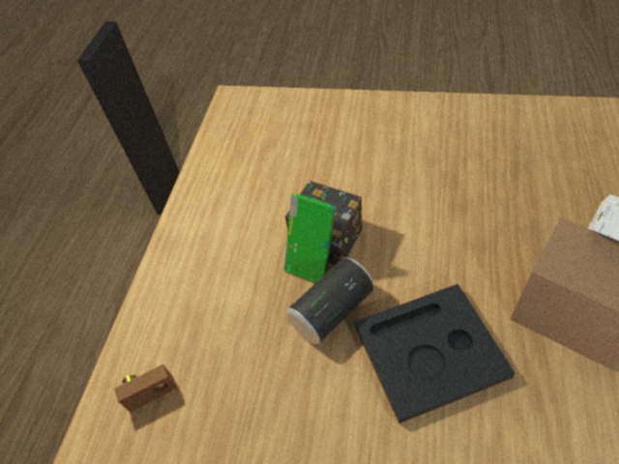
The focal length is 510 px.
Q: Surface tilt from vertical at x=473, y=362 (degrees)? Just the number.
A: 90
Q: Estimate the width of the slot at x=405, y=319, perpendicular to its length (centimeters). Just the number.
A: 1.8
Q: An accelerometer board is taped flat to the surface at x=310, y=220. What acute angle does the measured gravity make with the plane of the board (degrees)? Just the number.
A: 24
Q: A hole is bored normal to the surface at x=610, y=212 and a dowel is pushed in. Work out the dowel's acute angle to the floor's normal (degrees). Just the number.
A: 42
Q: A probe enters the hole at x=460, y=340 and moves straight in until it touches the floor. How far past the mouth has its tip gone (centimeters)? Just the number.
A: 1.3
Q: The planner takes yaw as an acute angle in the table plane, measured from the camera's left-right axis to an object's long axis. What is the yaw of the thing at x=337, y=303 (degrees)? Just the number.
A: 45
